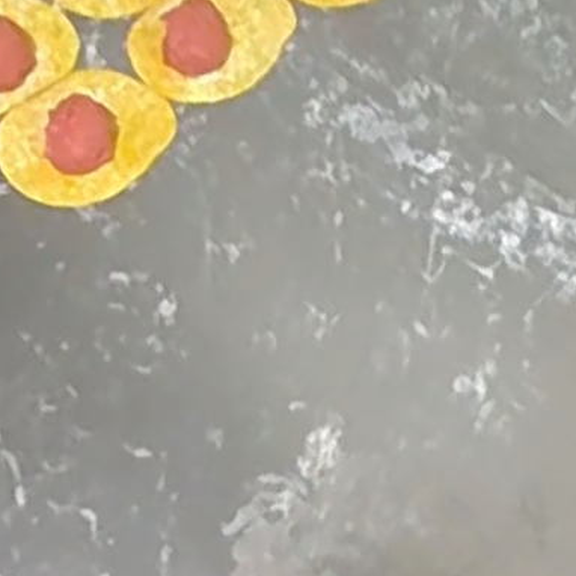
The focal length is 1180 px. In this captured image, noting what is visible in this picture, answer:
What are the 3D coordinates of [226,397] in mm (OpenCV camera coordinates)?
(-28, 51, 550)

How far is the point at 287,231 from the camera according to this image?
592 millimetres

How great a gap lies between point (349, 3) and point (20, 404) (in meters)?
0.282

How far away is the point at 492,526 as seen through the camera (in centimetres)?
51.8

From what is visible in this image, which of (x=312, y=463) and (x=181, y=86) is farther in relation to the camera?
(x=181, y=86)

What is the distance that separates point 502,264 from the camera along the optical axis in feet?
1.906

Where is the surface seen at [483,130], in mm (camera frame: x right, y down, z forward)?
(101, -81, 618)

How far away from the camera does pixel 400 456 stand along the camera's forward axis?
1.750ft

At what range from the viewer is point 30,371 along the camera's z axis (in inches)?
21.90

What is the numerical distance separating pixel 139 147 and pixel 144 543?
21.0 centimetres

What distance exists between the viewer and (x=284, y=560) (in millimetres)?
512

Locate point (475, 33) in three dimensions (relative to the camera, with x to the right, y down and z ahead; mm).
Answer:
(102, -136, 648)

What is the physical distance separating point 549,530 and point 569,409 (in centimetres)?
6.0

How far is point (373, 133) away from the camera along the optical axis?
61.6 cm

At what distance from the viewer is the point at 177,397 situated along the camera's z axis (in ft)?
1.808

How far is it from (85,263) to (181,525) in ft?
0.470

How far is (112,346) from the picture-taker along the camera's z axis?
0.562 m

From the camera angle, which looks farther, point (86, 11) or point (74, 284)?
point (86, 11)

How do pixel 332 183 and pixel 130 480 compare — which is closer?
pixel 130 480

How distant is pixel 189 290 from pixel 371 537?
151 mm

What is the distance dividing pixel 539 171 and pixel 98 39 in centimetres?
24.2
